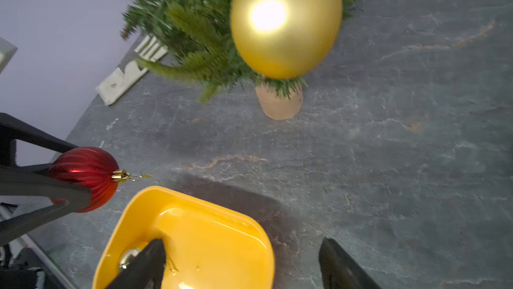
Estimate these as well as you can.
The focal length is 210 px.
1. Tell me the sideways distance I'd have to cover to line up with the gold ornament near (286, 14).
Right: 2.0 cm
2. Robot, how far forward along the gripper's axis is the gold ornament near (286, 14) from your fingertips?
4.6 cm
3. Along the gripper's pointing direction, would the ribbed red ornament near (84, 177) lie beyond a 6 cm advance?
Yes
4. Along the hand's up/down axis, how far is the gold ornament near (286, 14) from the gripper's pointing line?
Up: 9.0 cm
